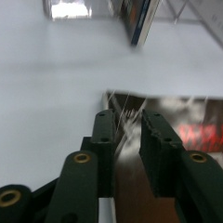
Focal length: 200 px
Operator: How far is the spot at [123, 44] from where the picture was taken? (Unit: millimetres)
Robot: 220
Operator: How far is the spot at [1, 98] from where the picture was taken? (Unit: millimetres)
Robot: 162
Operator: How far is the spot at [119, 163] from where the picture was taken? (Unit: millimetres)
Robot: 152
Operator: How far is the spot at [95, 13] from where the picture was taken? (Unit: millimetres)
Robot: 234
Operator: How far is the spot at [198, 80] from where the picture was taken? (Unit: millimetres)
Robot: 220
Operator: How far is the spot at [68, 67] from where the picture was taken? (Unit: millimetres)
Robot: 191
